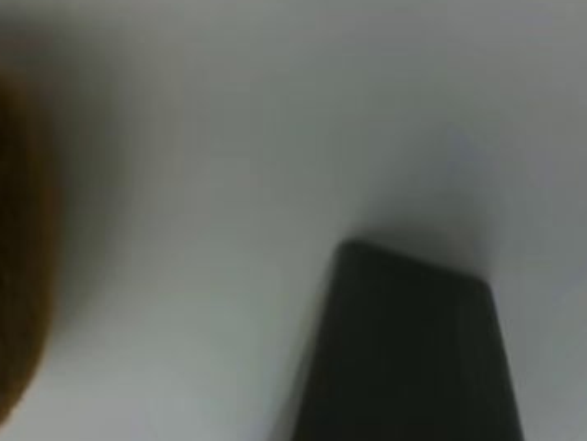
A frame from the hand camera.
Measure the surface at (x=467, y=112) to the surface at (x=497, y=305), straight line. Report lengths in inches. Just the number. 1.7
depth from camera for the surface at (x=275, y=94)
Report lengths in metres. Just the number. 0.201
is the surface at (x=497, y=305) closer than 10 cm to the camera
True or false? false
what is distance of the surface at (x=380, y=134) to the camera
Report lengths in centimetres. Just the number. 20.3
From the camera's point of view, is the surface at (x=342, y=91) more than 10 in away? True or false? false
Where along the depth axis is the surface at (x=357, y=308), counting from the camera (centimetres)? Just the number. 17.1
